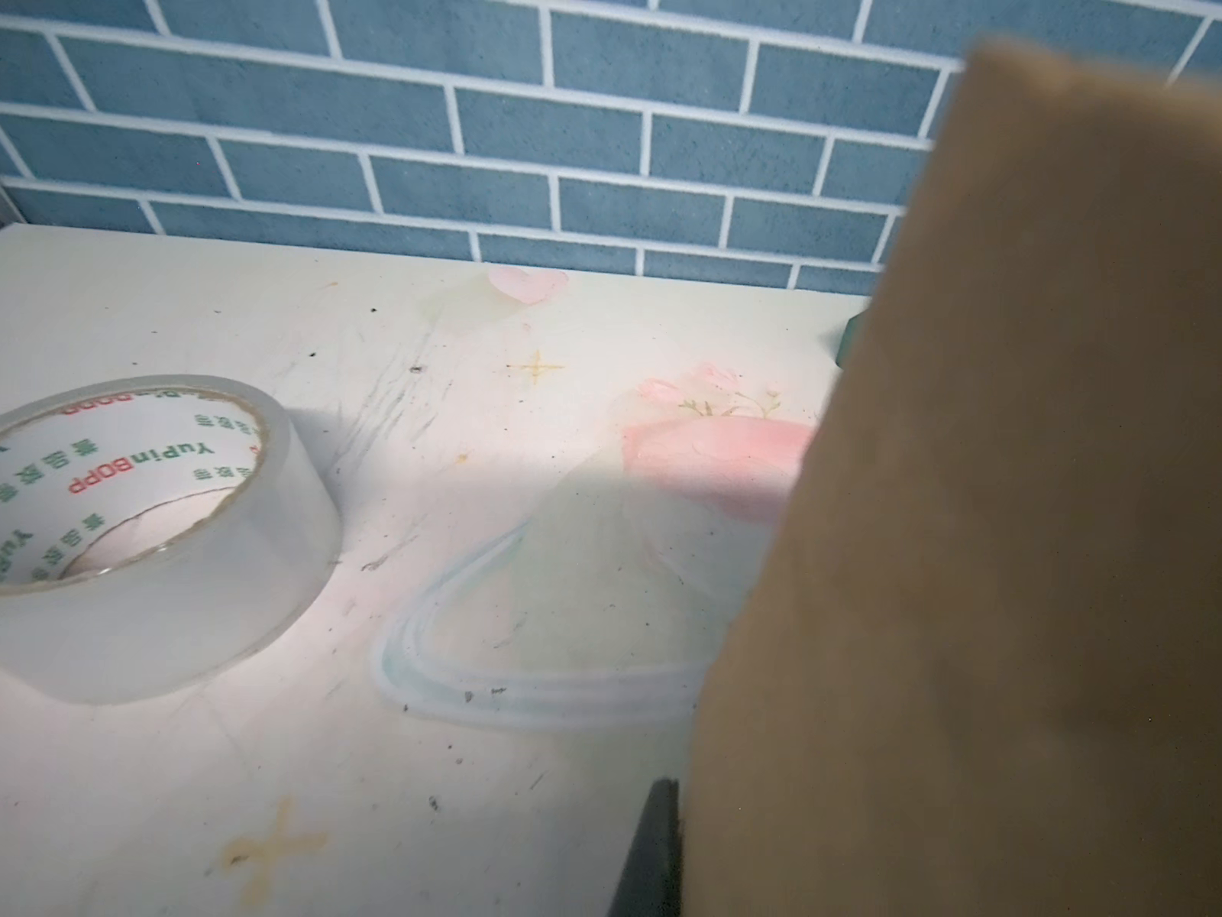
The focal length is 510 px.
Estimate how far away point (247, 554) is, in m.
0.15
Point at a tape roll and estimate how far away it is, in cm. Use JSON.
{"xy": [131, 587], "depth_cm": 13.3}
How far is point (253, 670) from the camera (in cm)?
16.5
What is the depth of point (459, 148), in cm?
35.0
